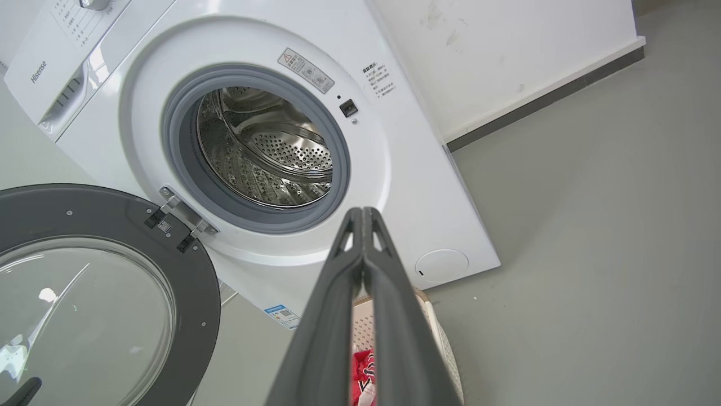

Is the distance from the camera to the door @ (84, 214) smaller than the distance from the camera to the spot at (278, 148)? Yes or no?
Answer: Yes
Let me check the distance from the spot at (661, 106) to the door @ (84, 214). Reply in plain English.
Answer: Straight-line distance, the spot at (661, 106) to the door @ (84, 214): 1304 mm.
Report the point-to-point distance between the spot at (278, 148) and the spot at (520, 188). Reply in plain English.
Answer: The distance separating the spot at (278, 148) and the spot at (520, 188) is roughly 740 mm.
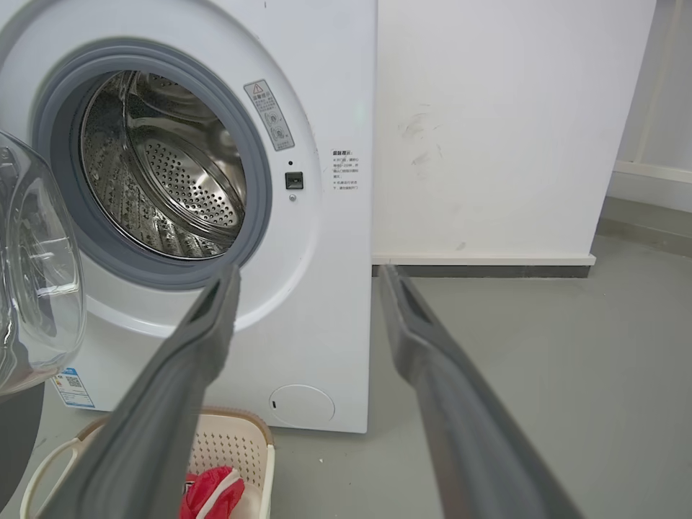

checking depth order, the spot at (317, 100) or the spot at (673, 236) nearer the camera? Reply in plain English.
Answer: Between the spot at (317, 100) and the spot at (673, 236), the one more in the foreground is the spot at (317, 100).
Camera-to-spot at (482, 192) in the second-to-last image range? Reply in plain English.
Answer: The depth of the spot at (482, 192) in the second-to-last image is 852 mm.
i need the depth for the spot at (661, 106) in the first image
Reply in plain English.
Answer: The distance between the lens and the spot at (661, 106) in the first image is 685 mm.
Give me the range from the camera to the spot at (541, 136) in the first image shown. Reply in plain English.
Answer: From where the picture was taken, the spot at (541, 136) in the first image shown is about 871 mm away.
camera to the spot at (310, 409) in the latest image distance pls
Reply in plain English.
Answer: The camera is separated from the spot at (310, 409) in the latest image by 625 mm.
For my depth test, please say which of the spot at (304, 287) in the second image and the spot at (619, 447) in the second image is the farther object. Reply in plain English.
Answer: Of the spot at (304, 287) in the second image and the spot at (619, 447) in the second image, the camera is farther from the spot at (619, 447) in the second image.
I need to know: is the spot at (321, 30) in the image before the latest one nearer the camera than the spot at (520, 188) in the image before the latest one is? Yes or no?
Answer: Yes
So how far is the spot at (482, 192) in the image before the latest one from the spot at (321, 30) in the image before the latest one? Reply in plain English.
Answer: The segment joining the spot at (482, 192) in the image before the latest one and the spot at (321, 30) in the image before the latest one has a length of 682 mm.
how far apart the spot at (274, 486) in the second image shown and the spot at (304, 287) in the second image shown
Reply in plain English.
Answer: From the spot at (274, 486) in the second image shown to the spot at (304, 287) in the second image shown it is 358 mm.
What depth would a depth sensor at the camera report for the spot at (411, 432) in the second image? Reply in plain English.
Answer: The scene depth at the spot at (411, 432) in the second image is 690 mm.
